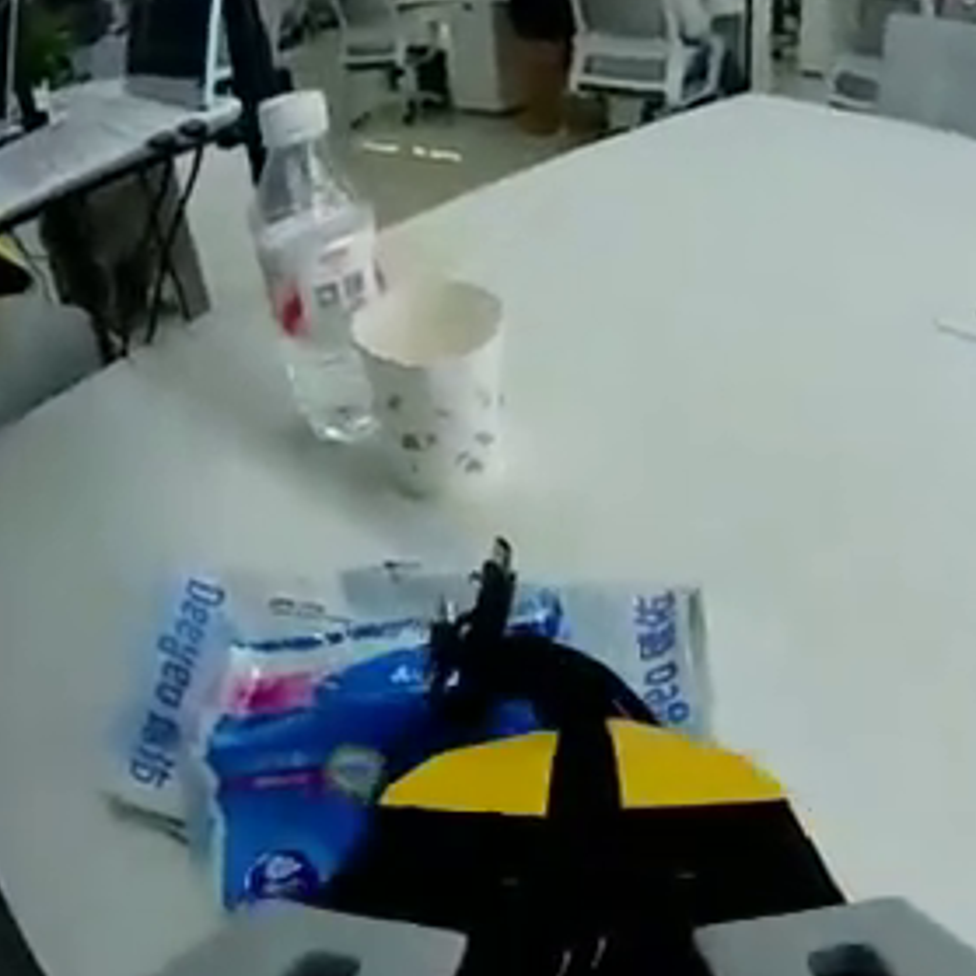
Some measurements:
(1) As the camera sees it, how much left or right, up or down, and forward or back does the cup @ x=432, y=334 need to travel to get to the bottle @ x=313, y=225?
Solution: 5.1 cm left, then 4.8 cm up, then 2.7 cm back.
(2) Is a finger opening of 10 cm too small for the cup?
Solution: No.
